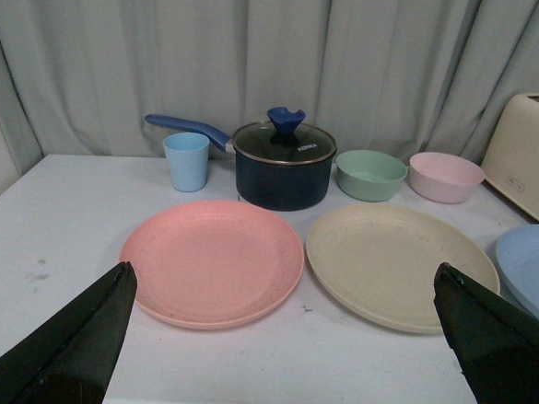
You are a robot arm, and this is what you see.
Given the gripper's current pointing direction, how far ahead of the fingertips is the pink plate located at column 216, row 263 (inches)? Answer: About 11.2 inches along the axis.
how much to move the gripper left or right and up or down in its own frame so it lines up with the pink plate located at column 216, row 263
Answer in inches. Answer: You'd move 1.7 inches left and 9.8 inches down.
